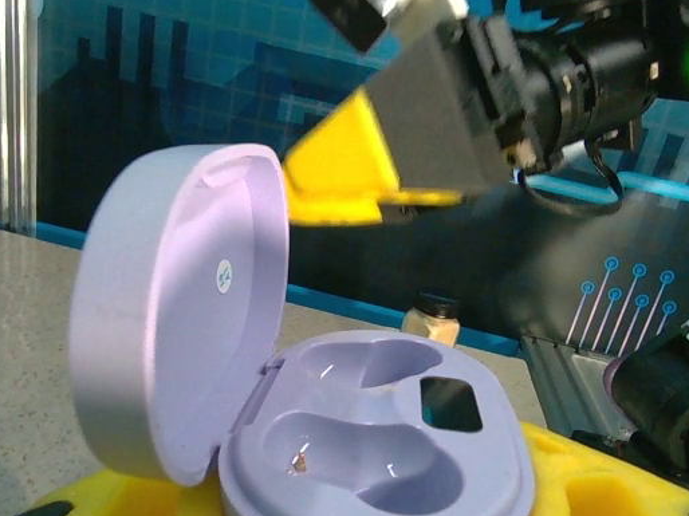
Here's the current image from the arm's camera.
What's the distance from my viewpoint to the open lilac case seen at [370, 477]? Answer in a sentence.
The depth at the open lilac case seen at [370, 477] is 6.3 cm.
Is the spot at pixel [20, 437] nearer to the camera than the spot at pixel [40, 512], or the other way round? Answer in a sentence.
Of the spot at pixel [20, 437] and the spot at pixel [40, 512], the one nearer the lens is the spot at pixel [40, 512].
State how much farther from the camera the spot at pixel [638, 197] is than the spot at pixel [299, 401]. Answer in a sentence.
The difference in camera distance, the spot at pixel [638, 197] minus the spot at pixel [299, 401], is 55.3 cm.
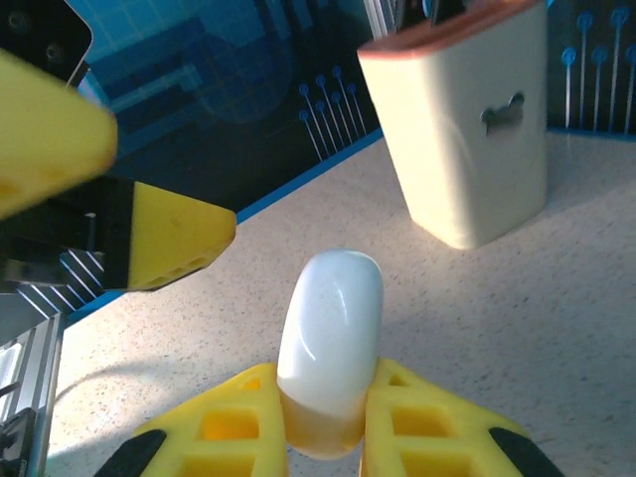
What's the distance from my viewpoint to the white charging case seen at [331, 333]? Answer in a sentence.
The depth at the white charging case seen at [331, 333] is 7.6 cm.
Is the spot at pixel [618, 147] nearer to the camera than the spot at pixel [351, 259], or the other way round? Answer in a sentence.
Of the spot at pixel [618, 147] and the spot at pixel [351, 259], the one nearer the lens is the spot at pixel [351, 259].
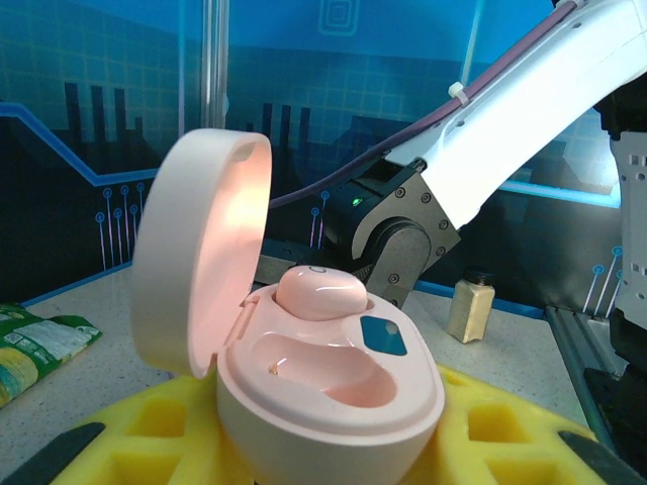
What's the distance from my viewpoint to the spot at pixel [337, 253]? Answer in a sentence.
The depth at the spot at pixel [337, 253] is 25.7 cm.
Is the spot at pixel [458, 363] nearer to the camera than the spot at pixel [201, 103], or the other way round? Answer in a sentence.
Of the spot at pixel [458, 363] and the spot at pixel [201, 103], the one nearer the lens is the spot at pixel [458, 363].
